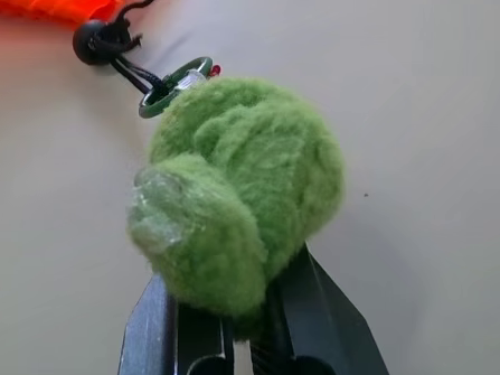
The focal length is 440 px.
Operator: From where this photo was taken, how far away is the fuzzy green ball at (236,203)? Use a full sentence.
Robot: The estimated depth of the fuzzy green ball at (236,203) from the camera is 6.6cm.
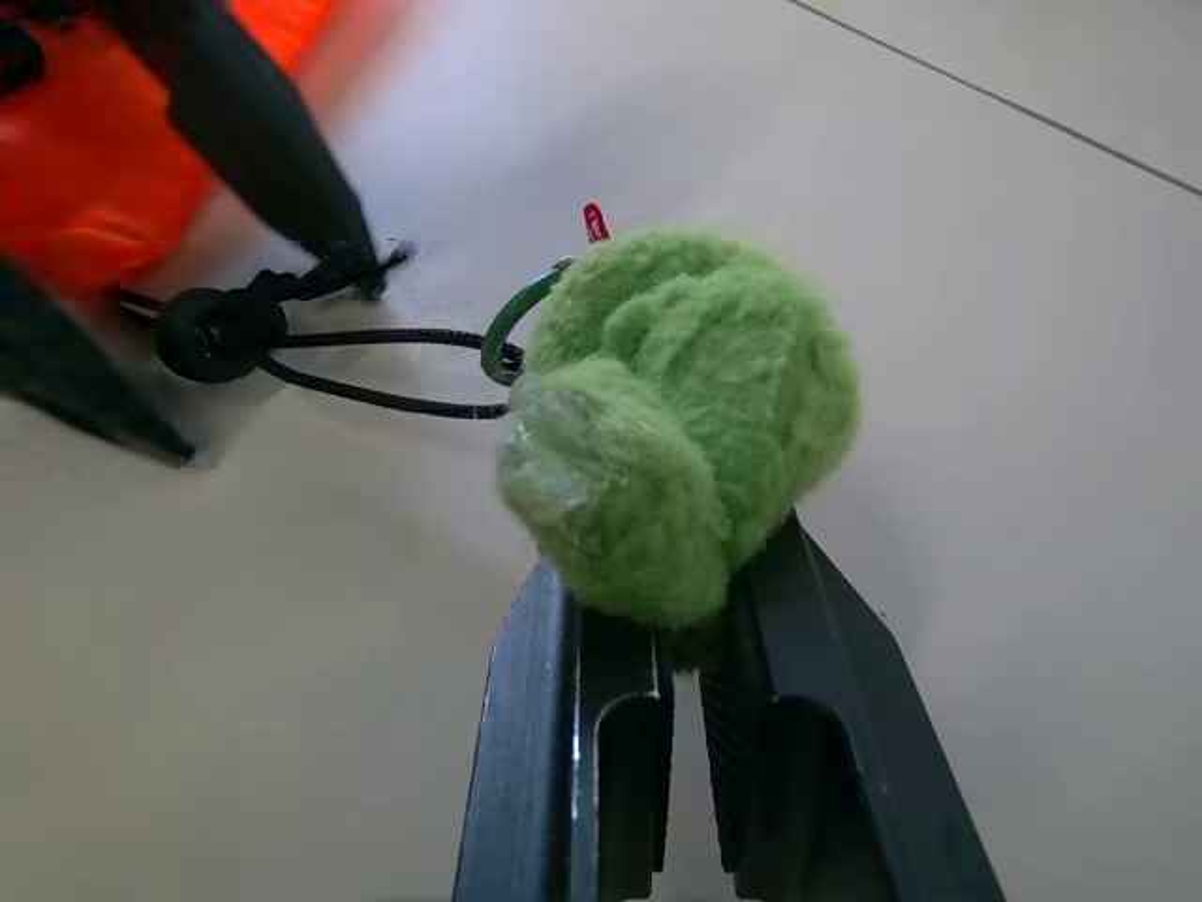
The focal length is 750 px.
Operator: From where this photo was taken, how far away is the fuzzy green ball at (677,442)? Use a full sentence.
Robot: The estimated depth of the fuzzy green ball at (677,442) from the camera is 6.2cm.
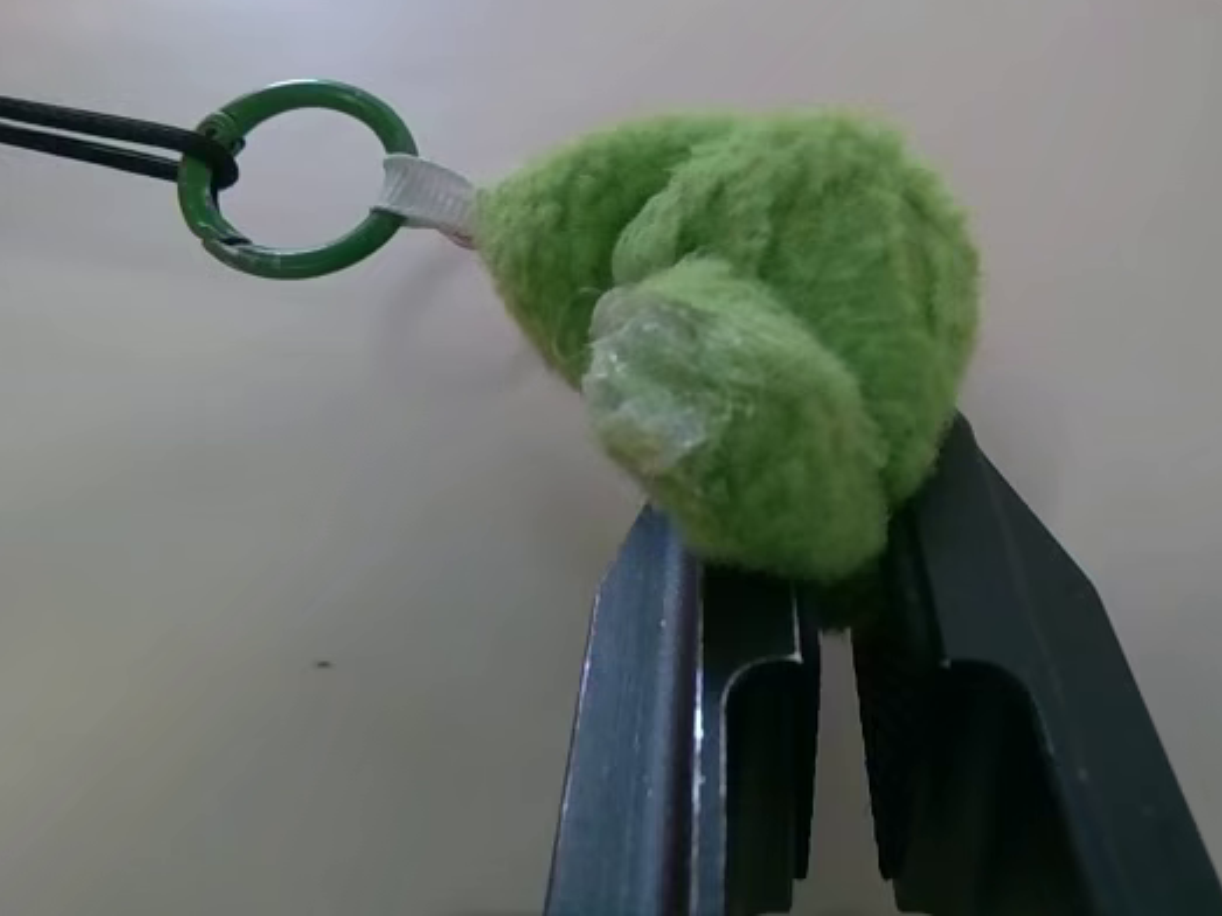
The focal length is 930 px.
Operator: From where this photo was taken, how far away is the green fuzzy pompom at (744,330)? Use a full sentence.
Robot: The estimated depth of the green fuzzy pompom at (744,330) from the camera is 6.3cm.
